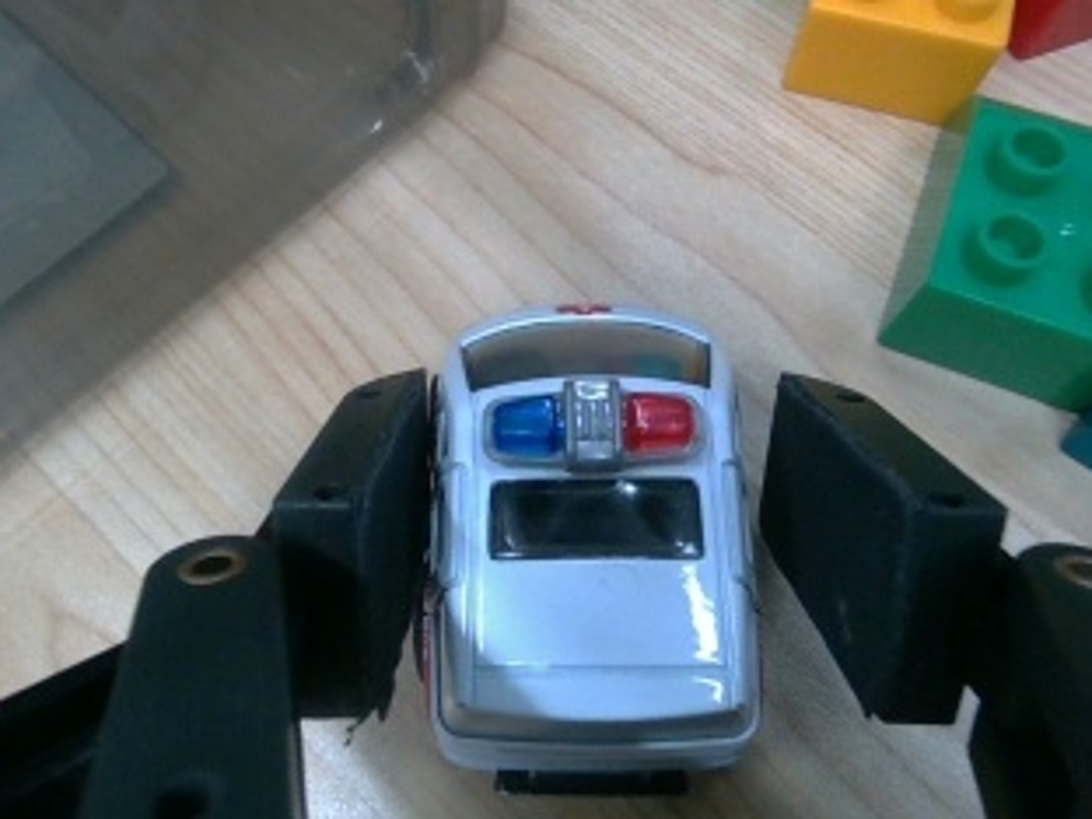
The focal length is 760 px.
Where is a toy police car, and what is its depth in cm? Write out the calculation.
Location: (589, 565)
Edge pixels: (428, 547), (754, 547)
Apparent size = 754 - 428 = 326 px
Physical size ~ 3.4 cm
Depth = focal length * physical size / apparent size = 760 * 3.4 / 326 = 7.9 cm
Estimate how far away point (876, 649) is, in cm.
7.1
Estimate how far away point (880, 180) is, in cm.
13.5
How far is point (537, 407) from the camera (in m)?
0.082
